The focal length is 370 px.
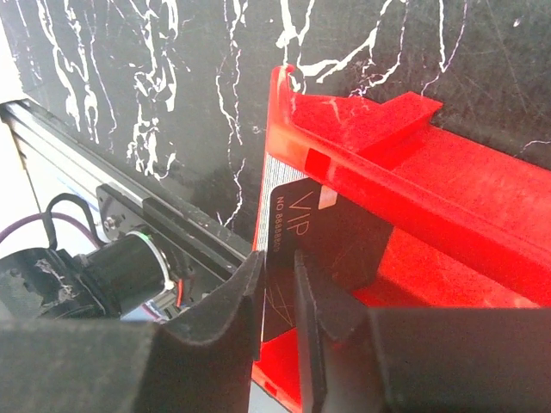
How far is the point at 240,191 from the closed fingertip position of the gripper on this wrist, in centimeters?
10.7

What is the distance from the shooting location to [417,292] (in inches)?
7.06

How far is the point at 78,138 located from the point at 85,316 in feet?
0.653

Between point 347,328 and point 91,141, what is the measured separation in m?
0.361

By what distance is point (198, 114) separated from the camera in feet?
0.803

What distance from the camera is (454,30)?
0.437ft

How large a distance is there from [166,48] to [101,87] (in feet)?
0.341

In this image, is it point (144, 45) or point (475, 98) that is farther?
point (144, 45)

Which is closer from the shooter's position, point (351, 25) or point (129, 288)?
point (351, 25)

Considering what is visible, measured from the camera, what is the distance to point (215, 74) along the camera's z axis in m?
0.220

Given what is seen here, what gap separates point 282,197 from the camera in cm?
12.6

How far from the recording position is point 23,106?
47.0 centimetres

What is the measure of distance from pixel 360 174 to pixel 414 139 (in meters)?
0.057

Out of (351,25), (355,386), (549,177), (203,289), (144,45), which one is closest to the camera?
(355,386)

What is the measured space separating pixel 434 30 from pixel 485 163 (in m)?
0.054

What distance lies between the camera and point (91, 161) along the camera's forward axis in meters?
0.385

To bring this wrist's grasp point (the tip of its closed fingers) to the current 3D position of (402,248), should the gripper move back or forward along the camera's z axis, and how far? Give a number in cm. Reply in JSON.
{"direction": "forward", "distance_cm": 2.7}

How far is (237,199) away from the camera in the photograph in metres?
0.254

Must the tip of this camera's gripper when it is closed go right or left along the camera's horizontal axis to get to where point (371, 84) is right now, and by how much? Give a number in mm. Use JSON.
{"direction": "right", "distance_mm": 40}

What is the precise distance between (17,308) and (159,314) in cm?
16.6

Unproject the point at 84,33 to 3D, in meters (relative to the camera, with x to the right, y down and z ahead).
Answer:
(-0.149, -0.135, 0.295)

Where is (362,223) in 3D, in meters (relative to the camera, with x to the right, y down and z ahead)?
(0.037, 0.007, 0.157)

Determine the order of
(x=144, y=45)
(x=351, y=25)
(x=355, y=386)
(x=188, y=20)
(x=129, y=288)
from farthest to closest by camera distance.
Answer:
(x=129, y=288) → (x=144, y=45) → (x=188, y=20) → (x=351, y=25) → (x=355, y=386)

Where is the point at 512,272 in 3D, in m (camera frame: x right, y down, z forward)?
(0.048, 0.013, 0.073)

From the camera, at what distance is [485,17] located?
12.5cm

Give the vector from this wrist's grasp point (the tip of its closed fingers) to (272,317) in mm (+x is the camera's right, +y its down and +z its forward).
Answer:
(-3, 26, 7)

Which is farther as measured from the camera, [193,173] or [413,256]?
[193,173]
